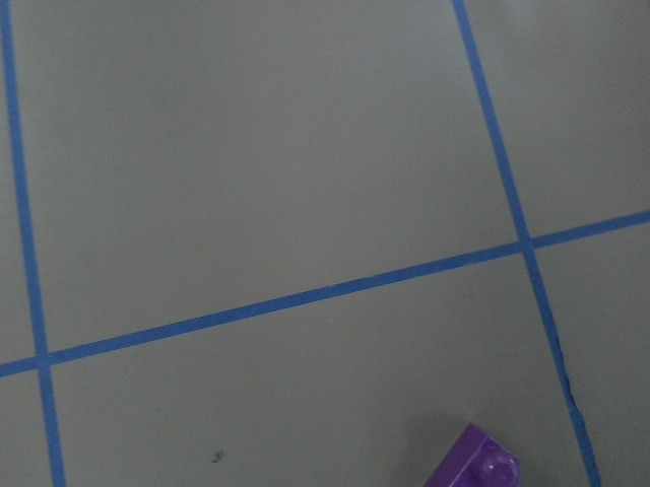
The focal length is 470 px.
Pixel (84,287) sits 0.383 m from the camera.
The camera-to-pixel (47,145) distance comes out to 0.400 m.
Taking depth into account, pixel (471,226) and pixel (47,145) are 0.365 m apart.
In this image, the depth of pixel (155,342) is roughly 0.378 m.
